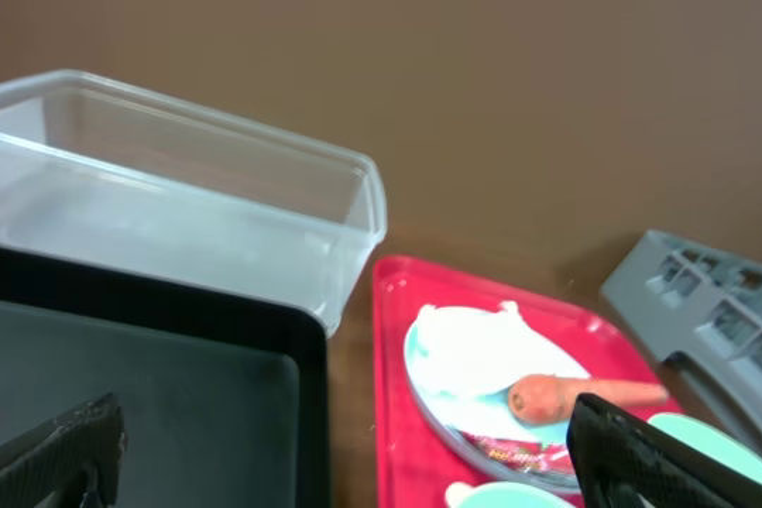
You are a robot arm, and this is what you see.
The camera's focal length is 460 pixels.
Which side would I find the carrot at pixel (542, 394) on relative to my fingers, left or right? Right!
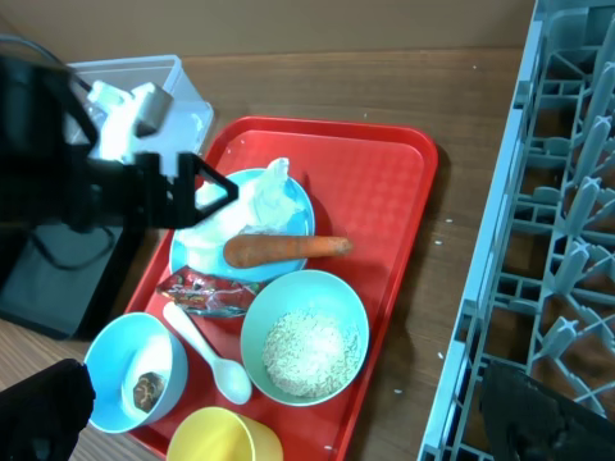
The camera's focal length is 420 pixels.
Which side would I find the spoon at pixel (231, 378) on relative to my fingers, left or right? Left!
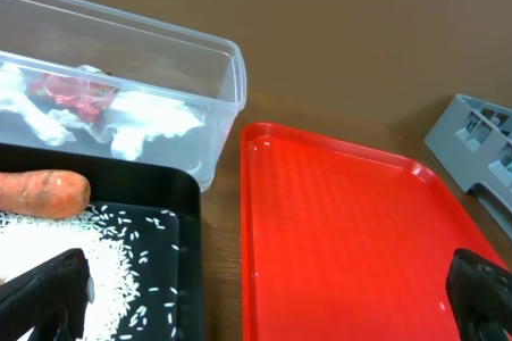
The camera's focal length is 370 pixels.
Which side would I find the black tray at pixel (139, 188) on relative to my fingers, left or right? Left!
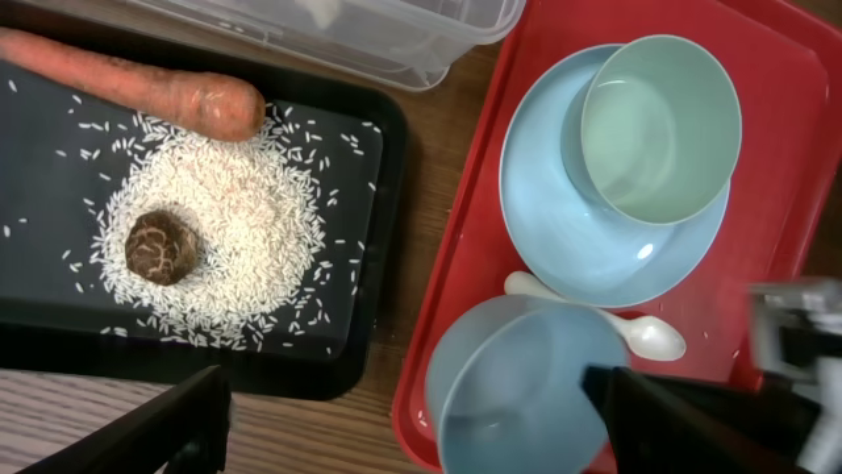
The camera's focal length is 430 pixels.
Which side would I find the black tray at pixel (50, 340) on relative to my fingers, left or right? Left!
